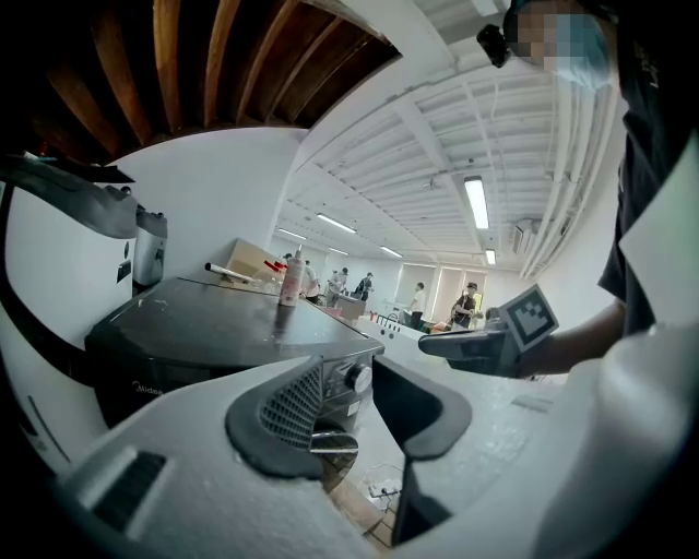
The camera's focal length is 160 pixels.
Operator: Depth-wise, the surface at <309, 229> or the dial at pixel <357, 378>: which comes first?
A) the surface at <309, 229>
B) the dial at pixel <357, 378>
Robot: B
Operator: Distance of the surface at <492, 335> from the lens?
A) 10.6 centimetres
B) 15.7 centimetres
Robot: B
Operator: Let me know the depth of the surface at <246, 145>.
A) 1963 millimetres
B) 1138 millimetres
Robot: B
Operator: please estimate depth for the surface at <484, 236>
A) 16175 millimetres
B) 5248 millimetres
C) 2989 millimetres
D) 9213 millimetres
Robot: C
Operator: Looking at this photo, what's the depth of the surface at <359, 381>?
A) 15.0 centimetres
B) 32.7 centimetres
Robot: B
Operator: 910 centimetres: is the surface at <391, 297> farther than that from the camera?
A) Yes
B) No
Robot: B
